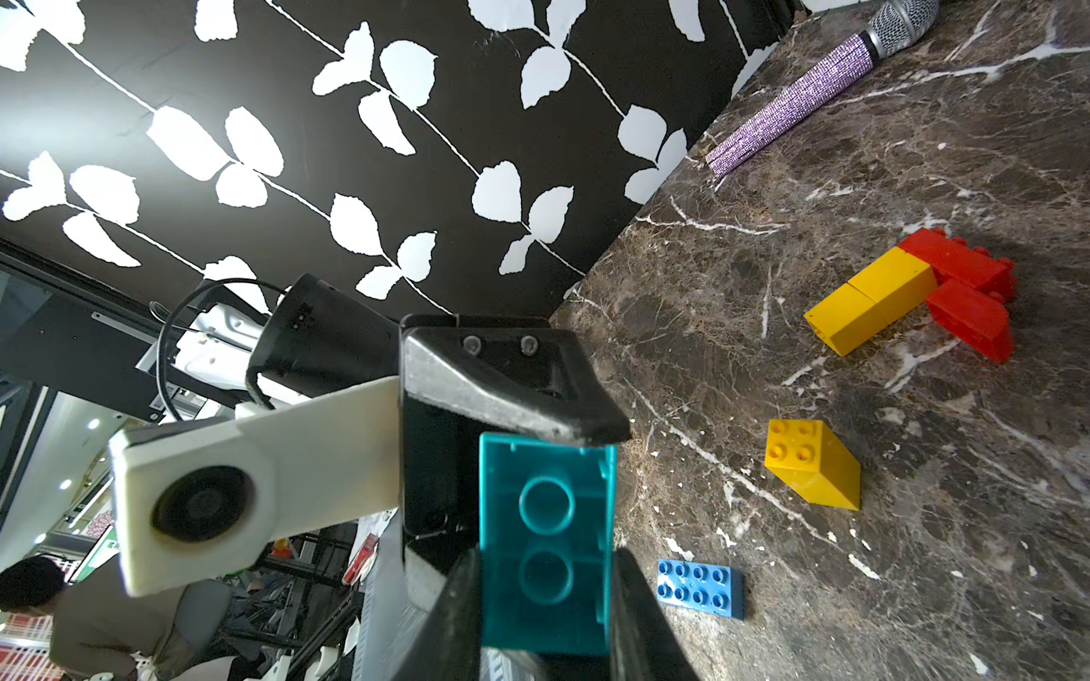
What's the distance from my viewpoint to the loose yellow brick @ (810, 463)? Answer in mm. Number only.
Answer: 235
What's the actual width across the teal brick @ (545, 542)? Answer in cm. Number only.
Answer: 3.1
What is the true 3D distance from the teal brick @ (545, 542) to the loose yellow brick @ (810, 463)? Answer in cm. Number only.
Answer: 22.2
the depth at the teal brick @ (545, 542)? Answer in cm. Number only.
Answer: 9.0
